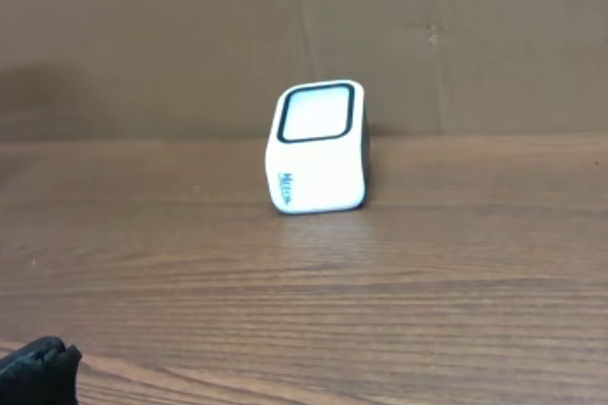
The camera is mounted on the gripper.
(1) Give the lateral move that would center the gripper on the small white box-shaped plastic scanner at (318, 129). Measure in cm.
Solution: Left by 5.5 cm
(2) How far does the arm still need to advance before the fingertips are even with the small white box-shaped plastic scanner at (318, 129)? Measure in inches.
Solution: Approx. 16.6 in
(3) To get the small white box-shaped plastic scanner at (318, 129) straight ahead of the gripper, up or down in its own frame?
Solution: Down
